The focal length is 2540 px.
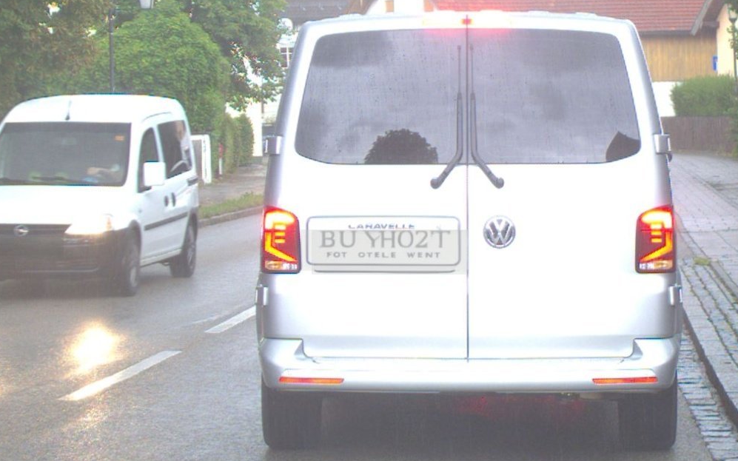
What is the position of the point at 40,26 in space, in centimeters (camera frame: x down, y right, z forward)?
(-320, -517, 3987)

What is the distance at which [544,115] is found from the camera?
34.4ft

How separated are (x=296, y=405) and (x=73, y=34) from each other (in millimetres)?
29555

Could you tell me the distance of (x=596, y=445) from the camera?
1047cm

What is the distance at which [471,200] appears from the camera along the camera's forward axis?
10520 mm

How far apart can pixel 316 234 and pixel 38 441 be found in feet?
7.57

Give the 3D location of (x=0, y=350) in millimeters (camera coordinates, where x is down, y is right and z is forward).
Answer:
(775, -2397, 16519)

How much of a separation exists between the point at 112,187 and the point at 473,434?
1229cm

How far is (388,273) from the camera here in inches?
414

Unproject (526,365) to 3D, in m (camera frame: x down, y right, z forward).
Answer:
(0.56, 0.65, 10.50)

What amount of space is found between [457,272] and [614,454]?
0.98 meters

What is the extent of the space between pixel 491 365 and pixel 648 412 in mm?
674

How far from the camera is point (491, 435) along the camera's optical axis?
413 inches

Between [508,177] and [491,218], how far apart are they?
18 centimetres

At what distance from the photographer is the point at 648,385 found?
34.3 ft

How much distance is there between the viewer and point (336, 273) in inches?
412

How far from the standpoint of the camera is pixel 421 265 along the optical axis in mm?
10521

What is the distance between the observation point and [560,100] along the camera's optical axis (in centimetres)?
1049
